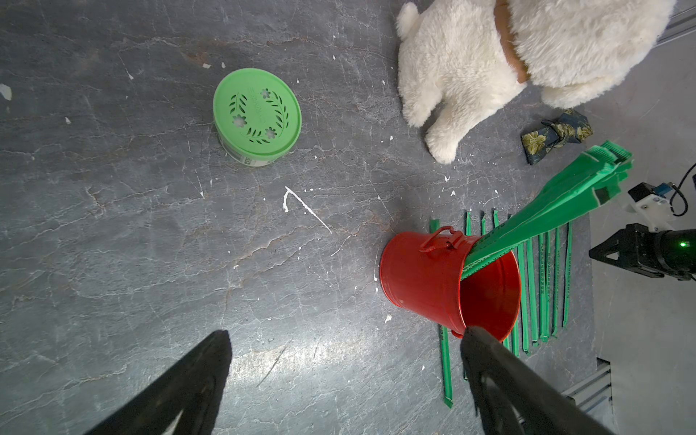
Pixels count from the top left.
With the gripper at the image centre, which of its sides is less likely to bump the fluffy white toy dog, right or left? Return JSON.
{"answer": "left"}
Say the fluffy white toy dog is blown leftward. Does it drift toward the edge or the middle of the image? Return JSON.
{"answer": "the middle"}
